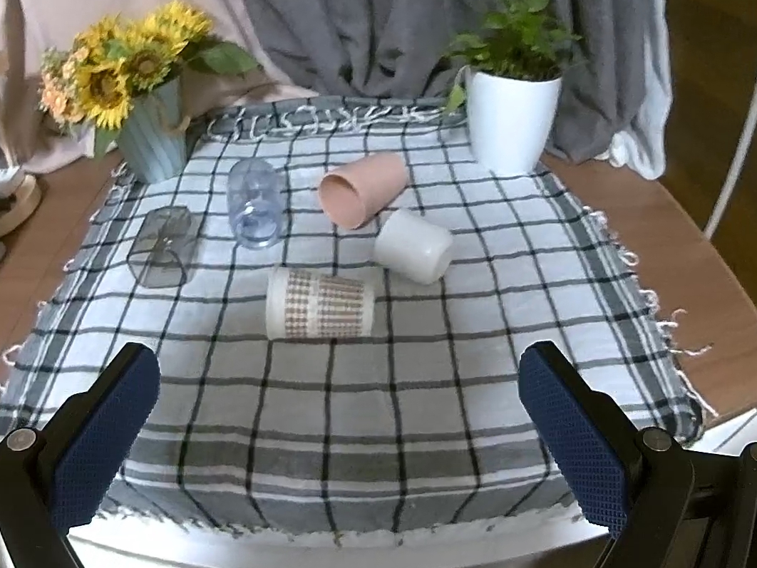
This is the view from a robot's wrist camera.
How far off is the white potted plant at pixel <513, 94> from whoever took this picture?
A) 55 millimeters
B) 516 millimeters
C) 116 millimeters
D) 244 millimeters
B)
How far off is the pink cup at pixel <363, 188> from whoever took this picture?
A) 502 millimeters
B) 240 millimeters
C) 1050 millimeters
A)
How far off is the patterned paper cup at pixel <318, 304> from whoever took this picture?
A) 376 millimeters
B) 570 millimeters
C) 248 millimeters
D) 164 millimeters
A)
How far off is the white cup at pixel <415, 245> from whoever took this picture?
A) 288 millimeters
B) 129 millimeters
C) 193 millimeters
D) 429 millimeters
D)
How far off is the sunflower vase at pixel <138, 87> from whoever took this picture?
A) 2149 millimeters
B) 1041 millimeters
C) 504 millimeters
C)
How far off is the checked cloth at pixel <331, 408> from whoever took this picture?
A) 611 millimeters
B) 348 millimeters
B)
